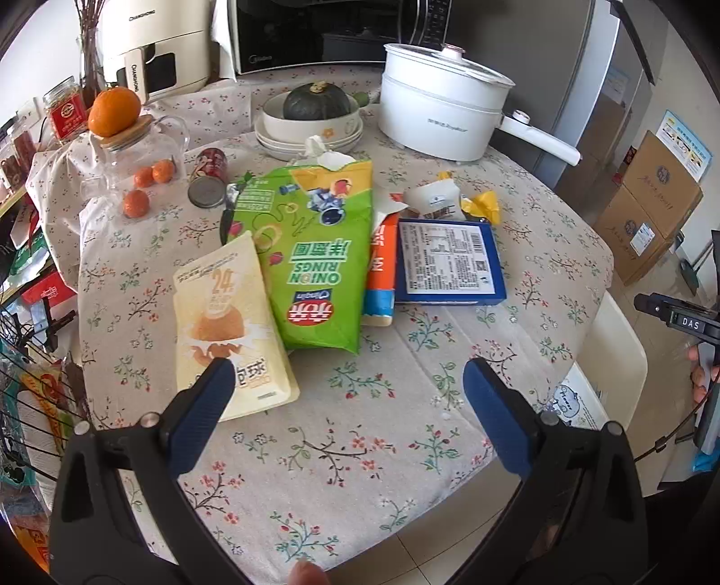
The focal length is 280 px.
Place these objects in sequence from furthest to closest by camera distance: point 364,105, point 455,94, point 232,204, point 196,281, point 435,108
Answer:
point 364,105
point 435,108
point 455,94
point 232,204
point 196,281

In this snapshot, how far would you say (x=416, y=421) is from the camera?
0.198 metres

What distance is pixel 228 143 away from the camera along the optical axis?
414 millimetres

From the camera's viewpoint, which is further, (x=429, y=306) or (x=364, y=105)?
(x=364, y=105)

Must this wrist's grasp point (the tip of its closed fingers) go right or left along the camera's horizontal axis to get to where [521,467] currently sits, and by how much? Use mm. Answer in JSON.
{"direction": "right", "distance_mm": 51}

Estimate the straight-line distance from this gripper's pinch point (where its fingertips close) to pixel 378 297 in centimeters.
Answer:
9.7

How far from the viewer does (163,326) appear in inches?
8.80

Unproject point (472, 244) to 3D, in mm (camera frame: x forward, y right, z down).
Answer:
(266, 129, -41)

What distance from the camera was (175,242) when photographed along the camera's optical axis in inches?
11.18

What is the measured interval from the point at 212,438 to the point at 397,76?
514 mm

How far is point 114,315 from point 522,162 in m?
0.855

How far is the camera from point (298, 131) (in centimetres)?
33.4

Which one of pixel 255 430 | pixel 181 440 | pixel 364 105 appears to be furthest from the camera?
pixel 364 105

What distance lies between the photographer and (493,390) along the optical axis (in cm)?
8.0

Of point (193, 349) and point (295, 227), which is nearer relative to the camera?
point (193, 349)

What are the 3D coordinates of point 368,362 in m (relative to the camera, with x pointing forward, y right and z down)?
(0.226, 0.017, 0.067)

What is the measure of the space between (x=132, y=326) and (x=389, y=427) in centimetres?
26.3

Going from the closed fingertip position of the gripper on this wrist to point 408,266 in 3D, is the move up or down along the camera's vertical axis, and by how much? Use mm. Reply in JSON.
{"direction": "up", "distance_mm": 50}

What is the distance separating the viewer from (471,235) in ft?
0.889

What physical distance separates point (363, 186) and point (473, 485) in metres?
0.285

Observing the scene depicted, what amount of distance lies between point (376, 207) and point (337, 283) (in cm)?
8.2

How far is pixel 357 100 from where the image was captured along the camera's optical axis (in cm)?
40.7

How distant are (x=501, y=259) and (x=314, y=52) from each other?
18.59 inches

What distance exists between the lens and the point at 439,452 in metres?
0.180

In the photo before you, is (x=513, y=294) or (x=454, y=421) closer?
(x=454, y=421)

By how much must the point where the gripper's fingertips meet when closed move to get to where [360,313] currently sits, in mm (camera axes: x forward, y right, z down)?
(75, 9, -12)

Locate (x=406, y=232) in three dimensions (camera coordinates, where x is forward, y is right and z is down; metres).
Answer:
(0.268, 0.057, -0.051)
